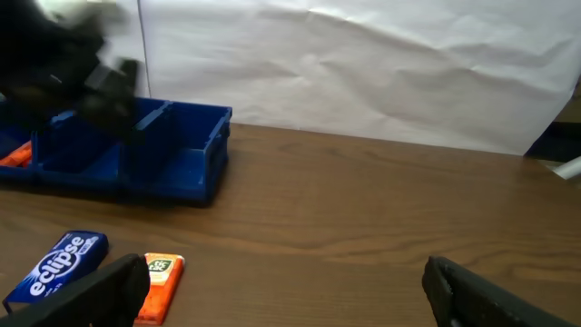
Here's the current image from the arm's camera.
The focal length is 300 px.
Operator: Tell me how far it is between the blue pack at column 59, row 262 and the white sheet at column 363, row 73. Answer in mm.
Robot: Approximately 513 mm.
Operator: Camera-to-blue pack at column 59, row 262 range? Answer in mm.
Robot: Looks like 252 mm.
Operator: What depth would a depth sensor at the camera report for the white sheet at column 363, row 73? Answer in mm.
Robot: 547 mm, roughly.
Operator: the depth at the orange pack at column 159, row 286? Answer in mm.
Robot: Its depth is about 254 mm.
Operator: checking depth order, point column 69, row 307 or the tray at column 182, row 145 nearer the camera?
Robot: Point column 69, row 307 is closer.
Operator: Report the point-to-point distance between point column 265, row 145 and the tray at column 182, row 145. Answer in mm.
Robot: Approximately 144 mm.
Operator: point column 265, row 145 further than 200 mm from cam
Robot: yes
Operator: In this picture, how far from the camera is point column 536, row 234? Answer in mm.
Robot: Point column 536, row 234 sits about 406 mm away.
